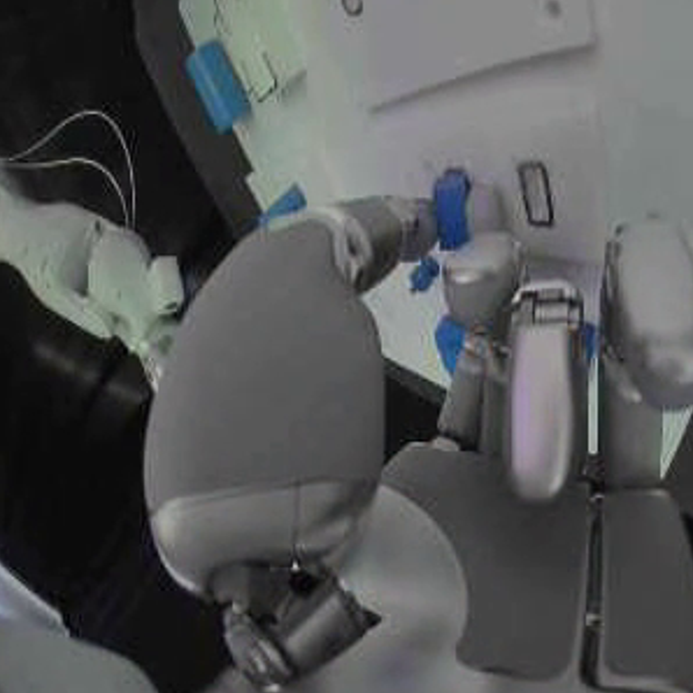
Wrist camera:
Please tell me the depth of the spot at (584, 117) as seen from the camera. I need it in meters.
0.065 meters

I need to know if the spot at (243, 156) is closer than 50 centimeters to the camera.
yes

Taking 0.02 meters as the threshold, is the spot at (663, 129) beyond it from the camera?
yes

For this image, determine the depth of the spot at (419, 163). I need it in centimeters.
13.5 centimeters

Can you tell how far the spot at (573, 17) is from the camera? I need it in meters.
0.049 meters

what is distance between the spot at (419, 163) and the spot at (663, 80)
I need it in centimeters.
10.8 centimeters

